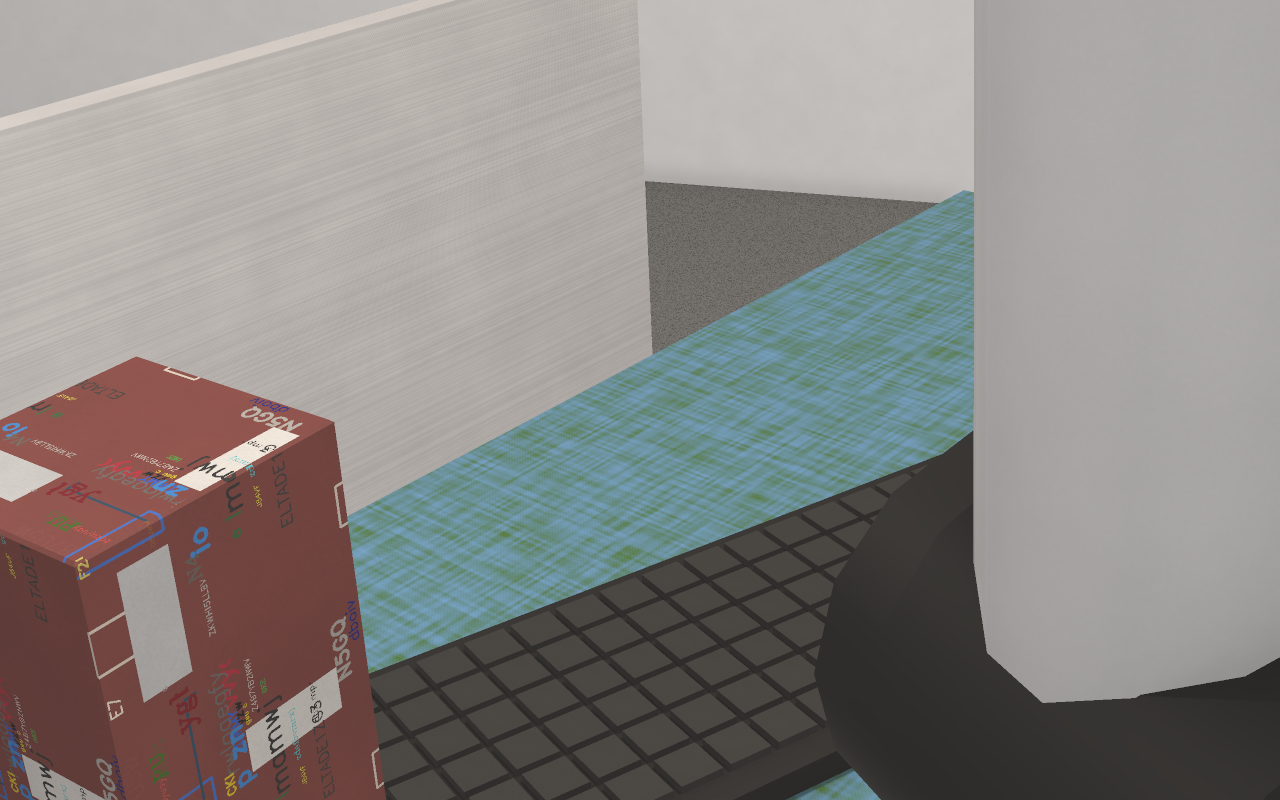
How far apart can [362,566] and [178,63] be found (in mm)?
2601

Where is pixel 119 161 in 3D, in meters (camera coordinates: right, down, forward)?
(-0.278, -0.127, 0.918)

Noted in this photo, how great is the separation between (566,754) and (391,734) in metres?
0.059

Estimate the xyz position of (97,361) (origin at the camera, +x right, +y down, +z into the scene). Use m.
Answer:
(-0.297, -0.021, 0.941)

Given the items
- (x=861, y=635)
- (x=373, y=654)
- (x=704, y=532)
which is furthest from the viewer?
(x=704, y=532)

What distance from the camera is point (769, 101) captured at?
2764mm

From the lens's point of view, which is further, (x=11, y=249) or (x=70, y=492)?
(x=11, y=249)

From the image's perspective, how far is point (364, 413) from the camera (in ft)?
3.622

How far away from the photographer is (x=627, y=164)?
1.235m

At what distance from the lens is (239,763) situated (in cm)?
39.2

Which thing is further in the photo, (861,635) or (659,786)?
(659,786)

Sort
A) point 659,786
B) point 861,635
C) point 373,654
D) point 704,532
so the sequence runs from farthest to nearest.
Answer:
point 704,532
point 373,654
point 659,786
point 861,635

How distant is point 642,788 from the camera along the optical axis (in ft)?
1.768

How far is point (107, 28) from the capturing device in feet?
10.234

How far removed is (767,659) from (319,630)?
0.231 m

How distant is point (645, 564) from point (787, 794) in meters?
0.155

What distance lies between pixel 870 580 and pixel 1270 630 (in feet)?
0.306

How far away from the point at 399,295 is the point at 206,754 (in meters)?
0.734

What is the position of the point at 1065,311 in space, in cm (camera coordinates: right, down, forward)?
(6.9, -1.4, 28.0)

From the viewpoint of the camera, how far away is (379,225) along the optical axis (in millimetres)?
1071

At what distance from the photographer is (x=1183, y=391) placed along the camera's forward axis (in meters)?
0.274

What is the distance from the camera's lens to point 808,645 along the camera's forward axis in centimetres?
60.5
